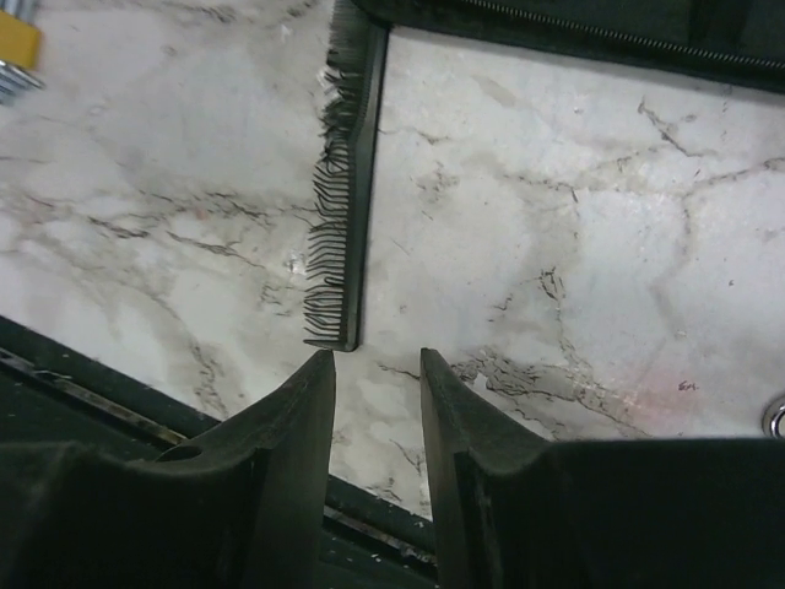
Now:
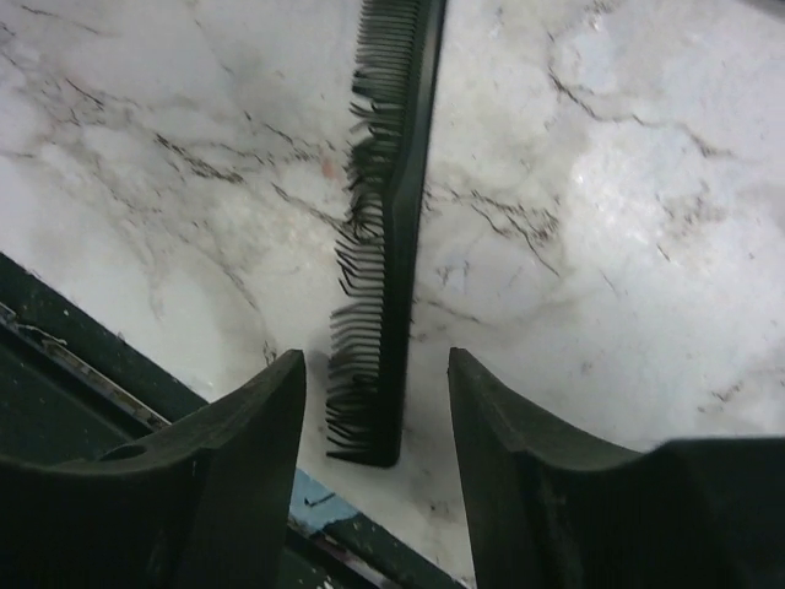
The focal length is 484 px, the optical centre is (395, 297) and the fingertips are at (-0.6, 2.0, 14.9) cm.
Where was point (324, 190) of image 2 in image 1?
[200, 228]
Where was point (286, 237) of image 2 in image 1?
[185, 265]
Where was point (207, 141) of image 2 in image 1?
[121, 214]
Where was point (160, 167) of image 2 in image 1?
[96, 238]
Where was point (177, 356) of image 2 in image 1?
[137, 366]
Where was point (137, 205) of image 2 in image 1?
[88, 267]
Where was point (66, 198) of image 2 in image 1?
[43, 273]
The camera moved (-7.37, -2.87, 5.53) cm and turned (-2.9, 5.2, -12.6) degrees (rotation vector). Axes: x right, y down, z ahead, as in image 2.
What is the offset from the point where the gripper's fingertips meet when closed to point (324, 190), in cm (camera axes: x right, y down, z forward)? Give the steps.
In image 1: (200, 228)
Lens distortion: small
Corrected for the turn = (200, 228) rotated by (2.9, -5.2, 12.6) degrees = (169, 151)
Shift in x = 169 - 324 = -155 px
Pixels from centre = 169 - 395 = -226 px
Depth = (focal length · move right - pixels from centre · move ahead) / shift = (484 · (-7.37) - (-226) · 5.53) / (-155) = (-3567.08 - (-1249.78)) / (-155) = -2317.3 / (-155) = 15.0 cm
Right of the camera = (x - centre x) · depth / focal length = (324 - 395) · 15.0 / 484 = -2.2 cm
Down from the camera = (y - centre y) · depth / focal length = (190 - 297) · 15.0 / 484 = -3.3 cm
From the fingertips = (right, down, depth) - fingertips = (-2.2, -3.3, 15.0) - (-0.6, 2.0, 14.9) = (-1.6, -5.3, 0.1) cm
Between the fingers? no
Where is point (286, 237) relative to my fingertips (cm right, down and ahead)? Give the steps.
In image 1: (185, 265)
Lens distortion: small
Corrected for the turn = (185, 265) rotated by (2.9, -5.2, 12.6) degrees = (145, 186)
Shift in x = 145 - 286 = -141 px
Pixels from centre = 145 - 395 = -250 px
Depth = (focal length · move right - pixels from centre · move ahead) / shift = (484 · (-7.37) - (-250) · 5.53) / (-141) = (-3567.08 - (-1382.5)) / (-141) = -2184.58 / (-141) = 15.5 cm
Right of the camera = (x - centre x) · depth / focal length = (286 - 395) · 15.5 / 484 = -3.5 cm
Down from the camera = (y - centre y) · depth / focal length = (237 - 297) · 15.5 / 484 = -1.9 cm
From the fingertips = (right, down, depth) - fingertips = (-3.5, -1.9, 15.5) - (-0.6, 2.0, 14.9) = (-2.9, -3.9, 0.6) cm
Between the fingers? no
